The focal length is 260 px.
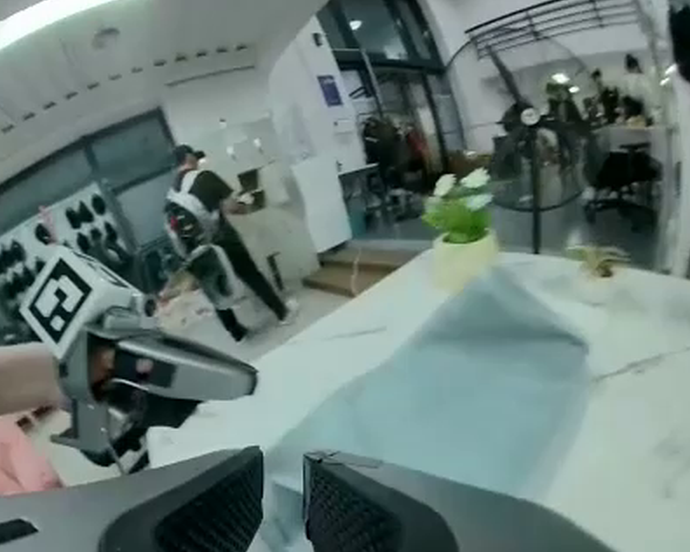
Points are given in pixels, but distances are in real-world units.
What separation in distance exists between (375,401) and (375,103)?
4940 millimetres

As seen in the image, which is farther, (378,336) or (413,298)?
(413,298)

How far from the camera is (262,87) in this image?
109.48 inches

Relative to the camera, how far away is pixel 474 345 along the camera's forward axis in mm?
301

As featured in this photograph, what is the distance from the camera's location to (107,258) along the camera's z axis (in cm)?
75.6

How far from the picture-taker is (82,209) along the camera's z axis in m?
1.99

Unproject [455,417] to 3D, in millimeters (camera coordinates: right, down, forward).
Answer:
(107, 124, 219)

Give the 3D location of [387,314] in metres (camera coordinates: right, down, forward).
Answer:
(0.069, 0.060, 0.421)

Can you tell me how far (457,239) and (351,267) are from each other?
2.28m

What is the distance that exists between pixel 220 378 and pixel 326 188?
117.90 inches

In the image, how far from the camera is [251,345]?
1.94m

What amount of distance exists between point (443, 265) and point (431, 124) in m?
5.66

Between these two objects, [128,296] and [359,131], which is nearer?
[128,296]

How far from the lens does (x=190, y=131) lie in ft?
7.89

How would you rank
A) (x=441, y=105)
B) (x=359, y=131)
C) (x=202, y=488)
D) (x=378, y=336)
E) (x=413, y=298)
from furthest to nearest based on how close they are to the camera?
(x=441, y=105) → (x=359, y=131) → (x=413, y=298) → (x=378, y=336) → (x=202, y=488)

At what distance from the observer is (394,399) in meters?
0.25

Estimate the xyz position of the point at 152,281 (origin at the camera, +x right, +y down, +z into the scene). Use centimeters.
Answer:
(-215.7, -0.9, 248.7)

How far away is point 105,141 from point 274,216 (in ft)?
7.04

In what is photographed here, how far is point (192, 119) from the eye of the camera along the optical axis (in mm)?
2395

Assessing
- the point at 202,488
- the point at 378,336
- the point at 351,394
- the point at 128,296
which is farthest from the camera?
the point at 378,336

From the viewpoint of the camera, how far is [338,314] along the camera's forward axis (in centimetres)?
45.7

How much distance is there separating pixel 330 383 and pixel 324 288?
2.31 meters

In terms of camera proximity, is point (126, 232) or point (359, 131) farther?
point (359, 131)
